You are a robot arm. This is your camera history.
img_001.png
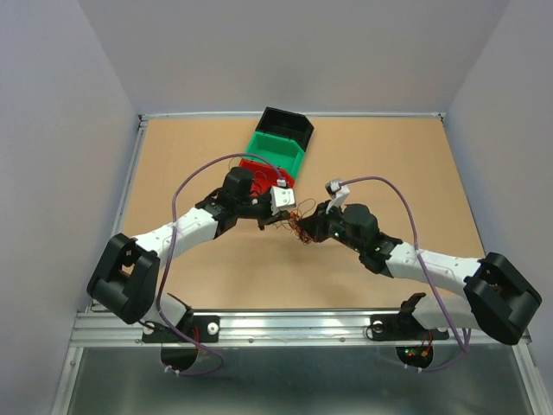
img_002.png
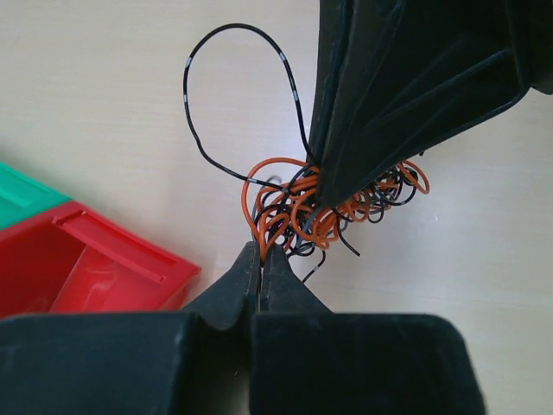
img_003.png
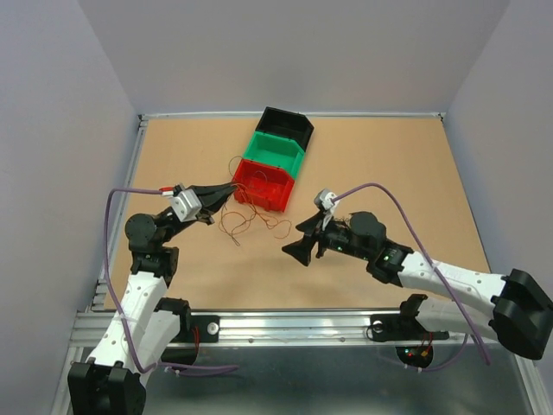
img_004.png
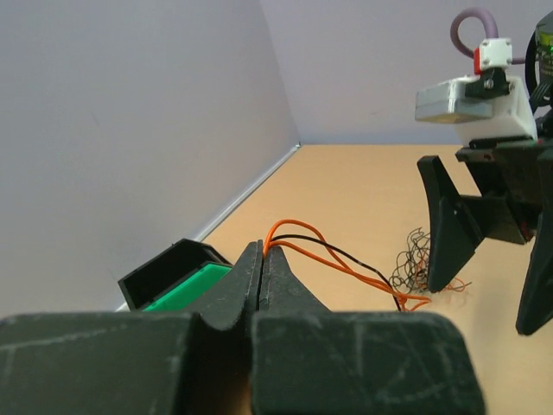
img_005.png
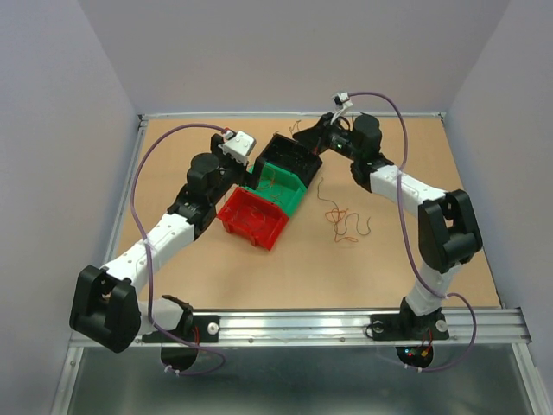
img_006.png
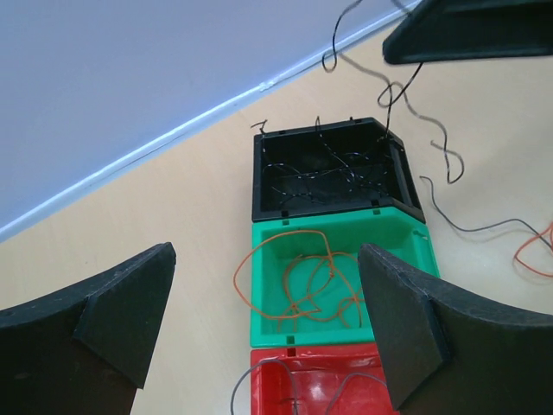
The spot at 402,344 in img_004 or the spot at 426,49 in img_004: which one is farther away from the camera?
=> the spot at 426,49 in img_004
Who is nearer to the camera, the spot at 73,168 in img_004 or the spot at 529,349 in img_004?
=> the spot at 529,349 in img_004
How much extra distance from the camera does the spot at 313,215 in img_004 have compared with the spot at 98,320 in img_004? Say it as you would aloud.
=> sixty-nine centimetres
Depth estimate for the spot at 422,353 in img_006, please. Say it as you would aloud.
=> nine centimetres
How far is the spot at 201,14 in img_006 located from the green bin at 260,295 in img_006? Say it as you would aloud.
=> thirty-seven centimetres
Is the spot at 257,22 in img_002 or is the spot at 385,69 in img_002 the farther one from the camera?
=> the spot at 257,22 in img_002
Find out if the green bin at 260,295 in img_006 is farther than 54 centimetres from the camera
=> no
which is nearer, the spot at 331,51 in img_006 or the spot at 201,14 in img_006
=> the spot at 201,14 in img_006
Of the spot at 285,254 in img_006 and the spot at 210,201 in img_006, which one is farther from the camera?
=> the spot at 210,201 in img_006
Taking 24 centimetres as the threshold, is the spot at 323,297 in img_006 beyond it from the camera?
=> yes
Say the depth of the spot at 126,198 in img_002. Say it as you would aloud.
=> twenty-nine centimetres
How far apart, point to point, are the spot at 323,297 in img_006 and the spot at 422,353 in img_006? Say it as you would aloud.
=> twenty-eight centimetres
